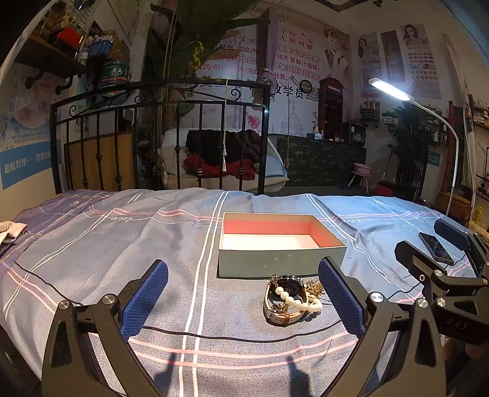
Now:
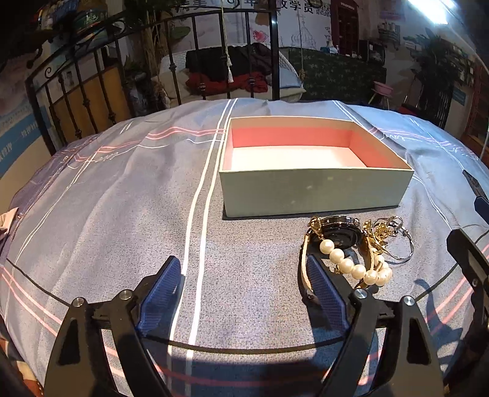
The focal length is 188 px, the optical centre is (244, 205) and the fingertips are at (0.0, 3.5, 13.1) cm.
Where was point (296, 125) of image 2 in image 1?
[269, 220]
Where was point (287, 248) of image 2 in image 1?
[255, 294]
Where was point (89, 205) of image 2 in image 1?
[113, 253]
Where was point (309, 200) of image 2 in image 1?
[271, 269]
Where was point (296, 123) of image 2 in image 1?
[269, 218]
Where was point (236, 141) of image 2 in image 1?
[227, 229]
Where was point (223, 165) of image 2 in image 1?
[217, 245]
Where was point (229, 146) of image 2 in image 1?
[221, 232]
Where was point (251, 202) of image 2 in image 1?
[235, 269]
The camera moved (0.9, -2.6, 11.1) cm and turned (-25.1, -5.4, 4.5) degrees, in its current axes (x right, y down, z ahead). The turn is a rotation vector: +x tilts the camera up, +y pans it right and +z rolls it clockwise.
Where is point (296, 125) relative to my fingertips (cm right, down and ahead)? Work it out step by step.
Match in image 1: (269, 220)
Lens distortion: small
With the camera's turn undone = (269, 220) rotated by (25.1, 5.4, -4.5) degrees = (288, 131)
Disparity in x = 288 - 296 = -8 px, too small to triangulate
Depth ~ 25.2 cm
Right of the camera ~ 7.8 cm
Down from the camera ~ -11.8 cm
From the fingertips = (right, down, depth) - fingertips = (7.8, -11.8, 25.2) - (0.0, 3.5, 13.1) = (7.8, -15.3, 12.1) cm
If I closed now, would that point be between the fingertips? no
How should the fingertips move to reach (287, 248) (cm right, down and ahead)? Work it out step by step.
Match in image 1: (255, 294)
Lens distortion: too large to triangulate
Depth ~ 14.2 cm
Right of the camera ~ 3.4 cm
Down from the camera ~ 3.4 cm
From the fingertips = (right, down, depth) - fingertips = (3.4, 3.4, 14.2) - (0.0, 3.5, 13.1) = (3.4, -0.1, 1.1) cm
If I closed now, would that point be between the fingertips? maybe
